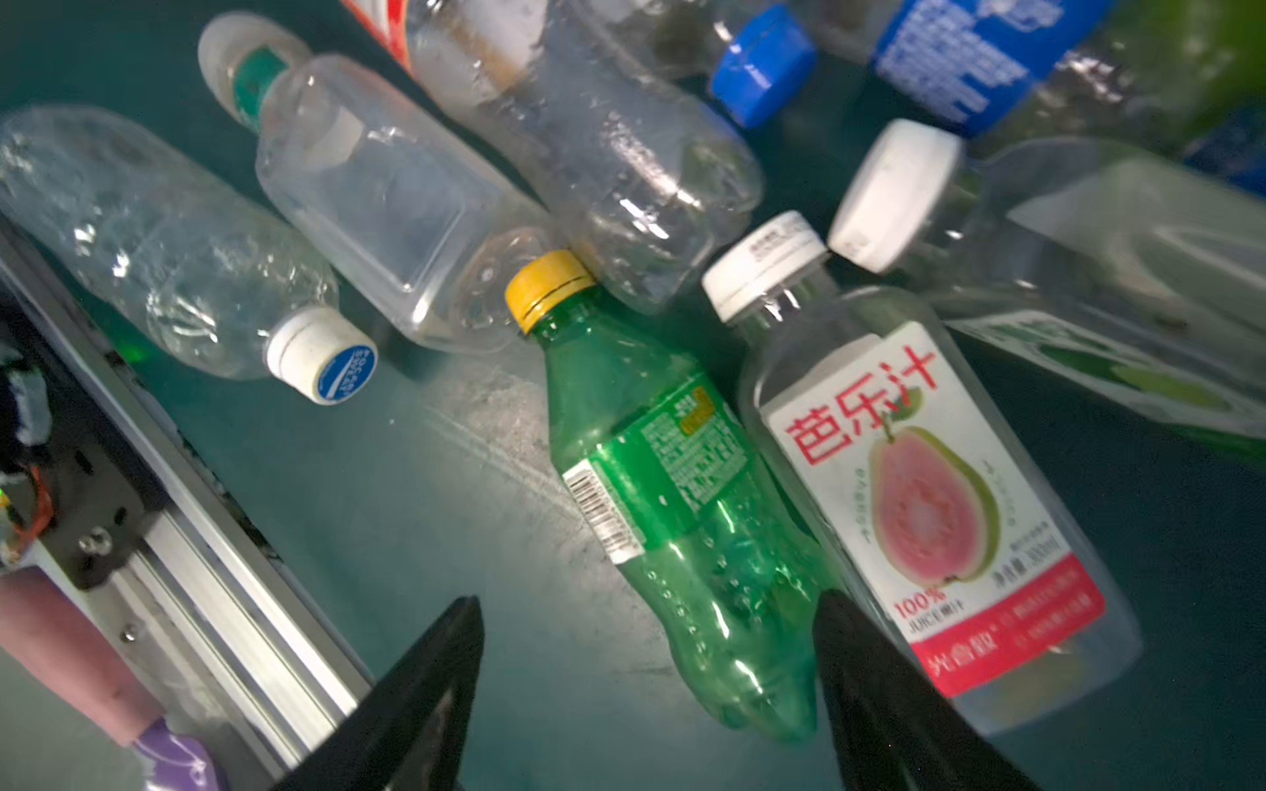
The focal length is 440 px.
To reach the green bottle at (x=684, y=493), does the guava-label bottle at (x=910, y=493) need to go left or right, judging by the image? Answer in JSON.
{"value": "left"}
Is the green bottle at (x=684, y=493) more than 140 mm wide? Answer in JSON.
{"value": false}
